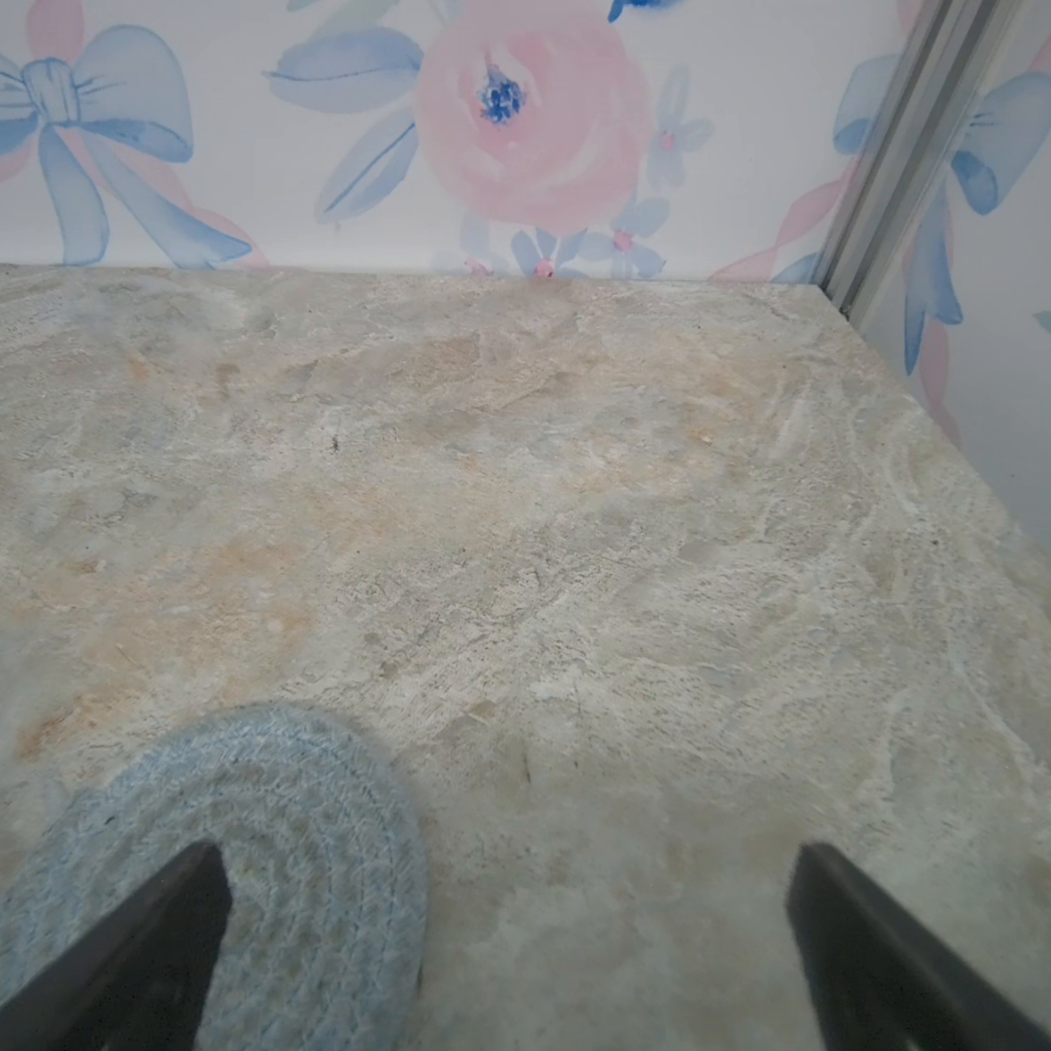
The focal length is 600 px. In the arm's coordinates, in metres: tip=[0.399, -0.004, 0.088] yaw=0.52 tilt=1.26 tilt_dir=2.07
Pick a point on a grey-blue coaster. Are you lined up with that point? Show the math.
Grey-blue coaster: pixel (266, 782)
Where the gripper would land if it went straight down: (499, 989)
Error right in the image ≈ -0.070 m
Error up in the image ≈ 0.045 m
Image right, in the arm's axes = (cos(yaw), sin(yaw)) = (cos(0.52), sin(0.52)) = (0.868, 0.497)
Image up, in the arm's axes = (-sin(yaw), cos(yaw)) = (-0.497, 0.868)
Move = error right * image right + error up * image up = -0.070 * (0.868, 0.497) + 0.045 * (-0.497, 0.868) = (-0.083, 0.004) m
Target = tip + move = (0.399, -0.004) + (-0.083, 0.004) = (0.316, 0.000) m
Distance to move = sqrt((-0.083)^2 + 0.004^2) = 0.083 m
Lined up (within 0.02 m)? 0.083 >= 0.02, so no
